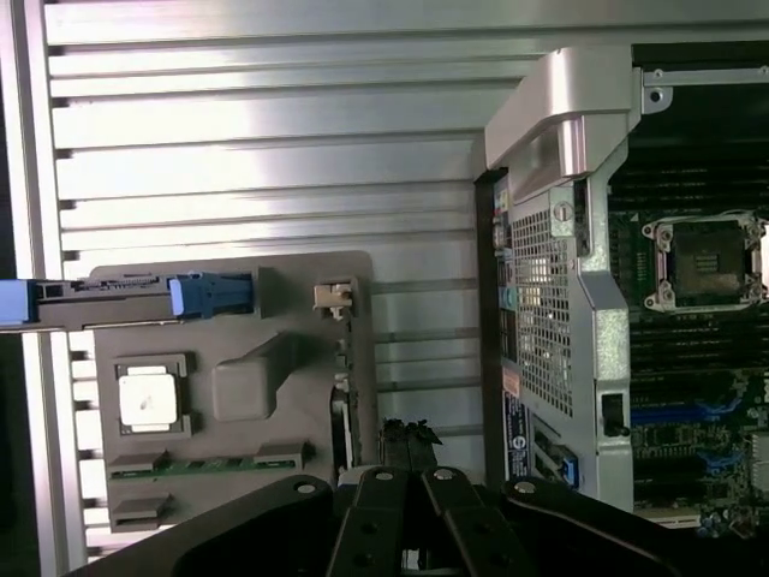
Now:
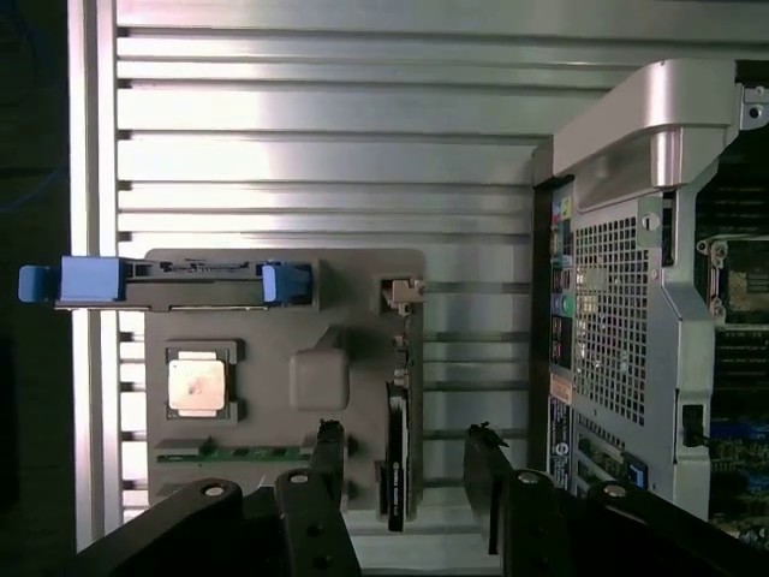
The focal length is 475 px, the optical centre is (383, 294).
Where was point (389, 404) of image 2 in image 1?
[332, 408]
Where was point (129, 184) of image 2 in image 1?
[71, 203]
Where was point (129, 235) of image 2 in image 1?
[75, 253]
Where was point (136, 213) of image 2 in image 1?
[80, 231]
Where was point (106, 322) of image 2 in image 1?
[56, 343]
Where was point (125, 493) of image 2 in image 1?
[86, 511]
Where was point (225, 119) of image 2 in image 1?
[163, 132]
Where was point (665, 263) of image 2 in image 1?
[581, 253]
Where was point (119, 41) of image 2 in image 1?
[51, 60]
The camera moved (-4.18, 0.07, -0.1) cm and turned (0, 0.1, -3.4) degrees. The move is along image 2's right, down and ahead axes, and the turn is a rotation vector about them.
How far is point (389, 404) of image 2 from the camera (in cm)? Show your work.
Match in image 1: (332, 408)
Lens distortion: small
With the camera's turn undone = (332, 408) rotated by (0, -0.1, 3.4) degrees = (324, 405)
Disparity in x = 324 - 389 = -65 px
Pixels from centre = 324 - 383 = -59 px
Depth = (focal length · move right - pixels from centre · move ahead) / disparity = (475 · (-4.18) - (-59) · (-0.1)) / (-65) = (-1985.5 - 5.9) / (-65) = -1991.4 / (-65) = 30.6 cm
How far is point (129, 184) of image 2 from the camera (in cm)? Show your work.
Match in image 1: (71, 203)
Lens distortion: small
With the camera's turn undone = (71, 203) rotated by (0, -0.1, 3.4) degrees = (76, 185)
Disparity in x = 76 - 129 = -53 px
Pixels from centre = 76 - 383 = -307 px
Depth = (focal length · move right - pixels from centre · move ahead) / disparity = (475 · (-4.18) - (-307) · (-0.1)) / (-53) = (-1985.5 - 30.7) / (-53) = -2016.2 / (-53) = 38.0 cm
